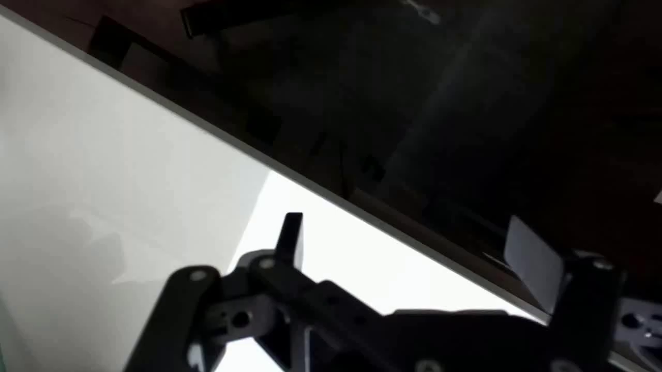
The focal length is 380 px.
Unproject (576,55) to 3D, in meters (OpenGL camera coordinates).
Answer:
(0.697, 0.380, -1.088)

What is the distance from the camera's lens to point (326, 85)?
1152 mm

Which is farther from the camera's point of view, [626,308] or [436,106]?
[436,106]

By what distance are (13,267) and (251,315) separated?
35.3cm

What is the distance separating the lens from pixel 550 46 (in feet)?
3.590

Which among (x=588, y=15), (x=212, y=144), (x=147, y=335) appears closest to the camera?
(x=147, y=335)

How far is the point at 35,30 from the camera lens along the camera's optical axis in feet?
0.994

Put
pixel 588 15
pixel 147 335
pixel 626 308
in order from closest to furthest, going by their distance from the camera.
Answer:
pixel 147 335
pixel 626 308
pixel 588 15

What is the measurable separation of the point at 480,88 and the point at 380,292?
3.180 ft

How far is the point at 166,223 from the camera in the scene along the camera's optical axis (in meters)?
0.334

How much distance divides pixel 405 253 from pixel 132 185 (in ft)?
0.798

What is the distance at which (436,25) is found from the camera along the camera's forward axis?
3.635 feet

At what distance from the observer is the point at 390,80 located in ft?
3.746

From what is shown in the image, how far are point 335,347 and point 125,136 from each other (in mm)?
302

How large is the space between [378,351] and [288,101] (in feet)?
3.762

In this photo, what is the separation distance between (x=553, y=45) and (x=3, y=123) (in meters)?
1.246

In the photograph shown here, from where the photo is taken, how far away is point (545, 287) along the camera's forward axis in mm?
132

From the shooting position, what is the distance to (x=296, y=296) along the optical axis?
0.306 ft

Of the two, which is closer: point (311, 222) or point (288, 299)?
point (288, 299)

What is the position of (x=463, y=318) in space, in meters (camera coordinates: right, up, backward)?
(0.032, -0.033, -0.095)

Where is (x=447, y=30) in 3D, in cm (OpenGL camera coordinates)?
(33.3, 45.9, -110.9)

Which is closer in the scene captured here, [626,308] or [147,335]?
[147,335]

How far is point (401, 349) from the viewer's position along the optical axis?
0.073 meters
